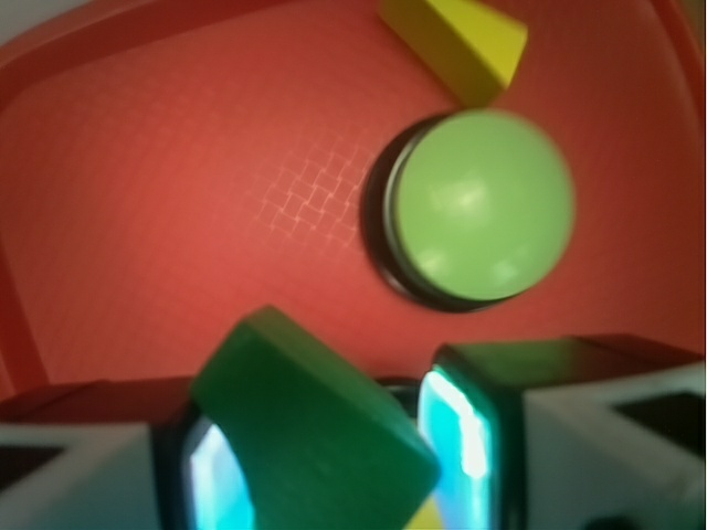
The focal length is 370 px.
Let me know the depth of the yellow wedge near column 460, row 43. Somewhere near 131 millimeters.
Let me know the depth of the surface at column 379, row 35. Somewhere near 156 millimeters.
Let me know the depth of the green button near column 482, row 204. Somewhere near 126 millimeters.
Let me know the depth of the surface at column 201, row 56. Somewhere near 151 millimeters.
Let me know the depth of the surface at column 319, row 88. Somewhere near 156 millimeters.
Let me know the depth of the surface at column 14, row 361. Somewhere near 145 millimeters.
